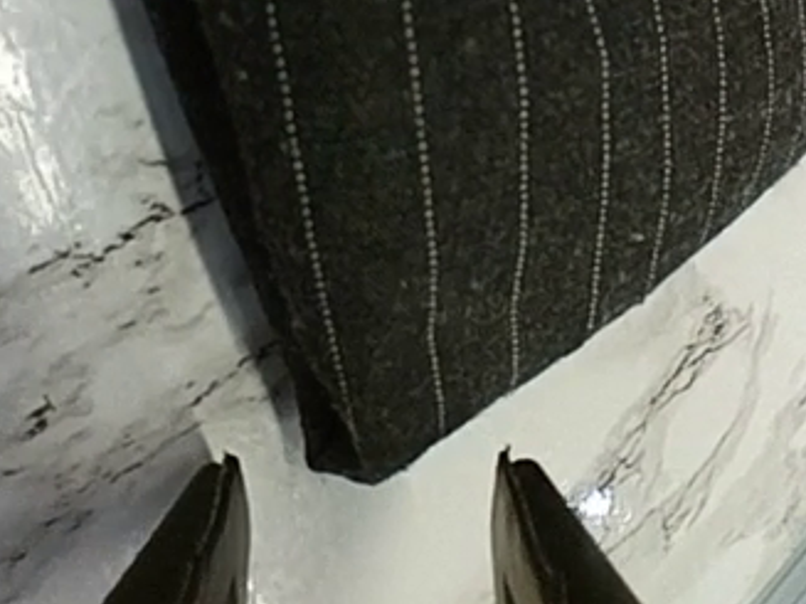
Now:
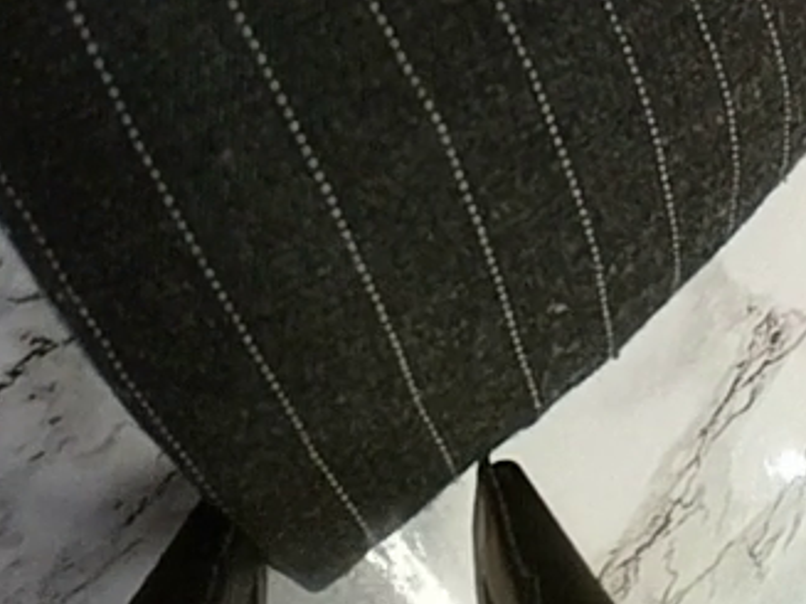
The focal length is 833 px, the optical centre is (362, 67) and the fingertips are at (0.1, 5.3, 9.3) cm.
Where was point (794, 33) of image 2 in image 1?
out of view
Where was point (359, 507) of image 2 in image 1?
[444, 395]
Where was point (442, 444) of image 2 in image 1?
[516, 346]
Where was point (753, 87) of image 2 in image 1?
[787, 94]
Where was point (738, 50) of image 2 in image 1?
[785, 61]
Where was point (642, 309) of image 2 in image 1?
[675, 259]
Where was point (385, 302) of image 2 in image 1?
[529, 202]
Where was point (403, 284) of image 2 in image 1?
[545, 189]
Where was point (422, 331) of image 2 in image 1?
[543, 235]
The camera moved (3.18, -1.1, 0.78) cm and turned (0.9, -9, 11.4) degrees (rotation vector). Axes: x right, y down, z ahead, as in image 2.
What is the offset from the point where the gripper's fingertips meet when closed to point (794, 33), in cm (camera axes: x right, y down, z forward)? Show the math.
Match in image 1: out of view, so can't triangulate
Depth by eye ≈ 9.6 cm
Right of the camera ≈ 5.5 cm
Down from the camera ≈ -0.4 cm
Offset = (right, down, depth) - fingertips = (5.5, -0.4, 9.6) - (0.1, 5.3, 9.3) = (5.4, -5.7, 0.3) cm
Would closing now pinch that exact spot? no
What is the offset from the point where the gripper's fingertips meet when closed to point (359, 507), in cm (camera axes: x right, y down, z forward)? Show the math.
Match in image 1: (444, 395)
Lens distortion: large, but it has little effect on this depth
Corrected for the turn = (444, 395) rotated by (-0.9, 9, -11.4) degrees = (648, 385)
Disparity in x = 648 - 359 = 289 px
Pixels from centre = 648 - 362 = 286 px
Depth = (focal length × move right - pixels from centre × move ahead) / disparity = (833 × 3.18 - 286 × 0.78) / 289 = (2648.94 - 223.08) / 289 = 2425.86 / 289 = 8.4 cm
Right of the camera ≈ 0.0 cm
Down from the camera ≈ 4.9 cm
Offset = (right, down, depth) - fingertips = (0.0, 4.9, 8.4) - (0.1, 5.3, 9.3) = (-0.1, -0.4, -0.9) cm
Would closing now pinch that exact spot? yes
